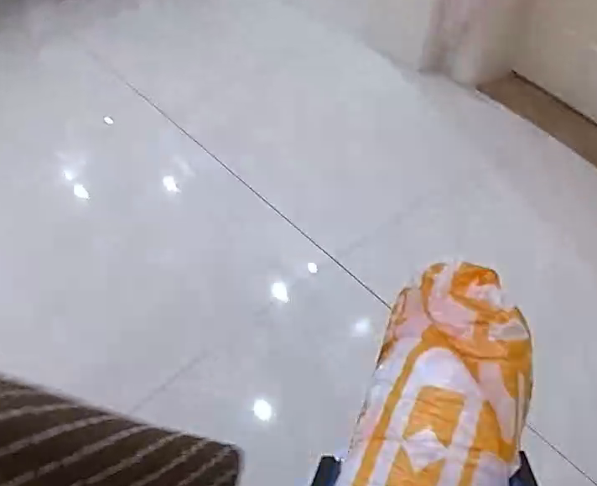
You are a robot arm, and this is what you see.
> Please determine whether the point at (289,54) is closer to the camera than the point at (523,197).
(A) Yes
(B) No
(B)
> How big is the depth gap between the point at (264,138) and the point at (364,210)?
(A) 0.50 meters
(B) 0.82 meters
(C) 0.31 meters
(D) 0.19 meters
(D)
> hey which is further back, the point at (328,99) or the point at (573,189)
(A) the point at (328,99)
(B) the point at (573,189)
(A)
> If you measured straight from the point at (520,273) to the point at (364,210) with a ruler, what would you get?
(A) 0.27 meters
(B) 0.40 meters
(C) 0.57 meters
(B)
> I'd like the distance from the camera to the point at (520,273).
(A) 0.61 meters
(B) 2.03 meters
(C) 1.11 meters
(D) 3.69 meters
(C)
